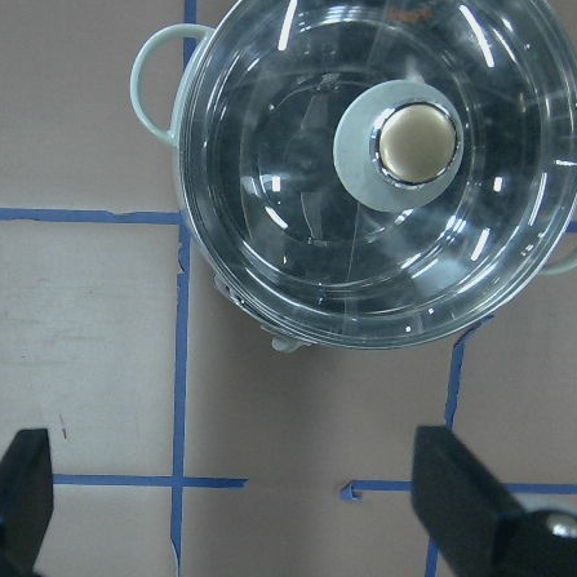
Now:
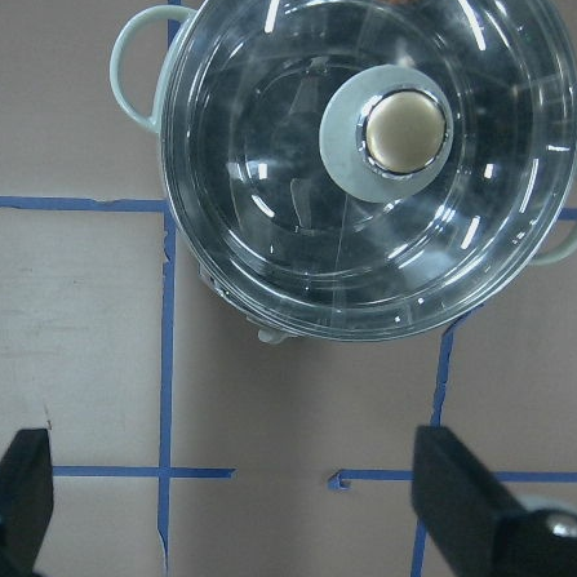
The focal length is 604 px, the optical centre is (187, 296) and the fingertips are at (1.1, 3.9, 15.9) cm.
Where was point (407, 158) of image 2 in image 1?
[419, 168]
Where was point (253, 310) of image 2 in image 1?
[269, 318]
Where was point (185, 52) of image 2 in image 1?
[203, 67]
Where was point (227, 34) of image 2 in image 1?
[244, 50]
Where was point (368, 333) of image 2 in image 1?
[380, 341]
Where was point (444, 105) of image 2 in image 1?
[455, 117]
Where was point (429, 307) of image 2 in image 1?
[439, 317]
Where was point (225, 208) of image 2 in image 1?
[239, 220]
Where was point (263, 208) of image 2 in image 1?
[277, 220]
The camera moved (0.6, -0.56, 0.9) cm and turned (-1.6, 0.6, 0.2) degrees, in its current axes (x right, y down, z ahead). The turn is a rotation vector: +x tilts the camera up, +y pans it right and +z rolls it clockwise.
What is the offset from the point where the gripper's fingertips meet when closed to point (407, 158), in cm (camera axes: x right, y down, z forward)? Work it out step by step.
Same point in image 1: (419, 168)
Lens distortion: small
With the camera's turn undone = (419, 168) rotated by (1.6, -0.6, -0.2) degrees = (413, 150)
Disparity in y = 150 - 158 = -8 px, too small to triangulate
Depth ~ 28.7 cm
Right of the camera = (x - centre x) * depth / focal length = (407 - 187) * 28.7 / 604 = 10.5 cm
Down from the camera = (y - centre y) * depth / focal length = (158 - 296) * 28.7 / 604 = -6.6 cm
From the fingertips = (right, down, depth) - fingertips = (10.5, -6.6, 28.7) - (1.1, 3.9, 15.9) = (9.4, -10.5, 12.8) cm
Would closing now pinch that exact spot? no
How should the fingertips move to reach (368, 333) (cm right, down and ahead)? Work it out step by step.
Same point in image 1: (380, 341)
Lens distortion: small
With the camera's turn undone = (380, 341) rotated by (1.6, -0.6, -0.2) degrees = (373, 323)
Disparity in y = 323 - 333 = -10 px
Pixels from centre = 323 - 296 = 27 px
Depth = (focal length * move down - pixels from centre * move ahead) / disparity = (604 * (-0.56) - 27 * 0.9) / (-10) = (-338.24 - 24.3) / (-10) = -362.54 / (-10) = 36.3 cm
Right of the camera = (x - centre x) * depth / focal length = (368 - 187) * 36.3 / 604 = 10.9 cm
Down from the camera = (y - centre y) * depth / focal length = (333 - 296) * 36.3 / 604 = 2.2 cm
From the fingertips = (right, down, depth) - fingertips = (10.9, 2.2, 36.3) - (1.1, 3.9, 15.9) = (9.8, -1.7, 20.4) cm
Would closing now pinch that exact spot? no
